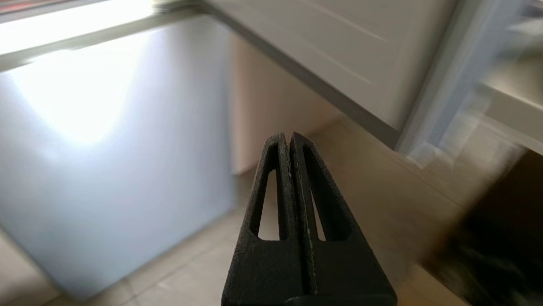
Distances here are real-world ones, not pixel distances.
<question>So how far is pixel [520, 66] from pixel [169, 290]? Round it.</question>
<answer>~105 centimetres.</answer>
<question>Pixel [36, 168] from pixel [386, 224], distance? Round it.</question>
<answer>~112 centimetres.</answer>
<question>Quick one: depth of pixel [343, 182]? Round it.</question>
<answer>~136 centimetres.</answer>
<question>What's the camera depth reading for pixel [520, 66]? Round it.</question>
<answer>~47 centimetres.</answer>
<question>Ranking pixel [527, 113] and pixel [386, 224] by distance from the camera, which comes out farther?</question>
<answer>Pixel [386, 224].</answer>
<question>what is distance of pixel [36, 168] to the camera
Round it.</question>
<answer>~64 centimetres.</answer>
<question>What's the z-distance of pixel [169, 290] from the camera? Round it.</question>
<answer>~102 centimetres.</answer>
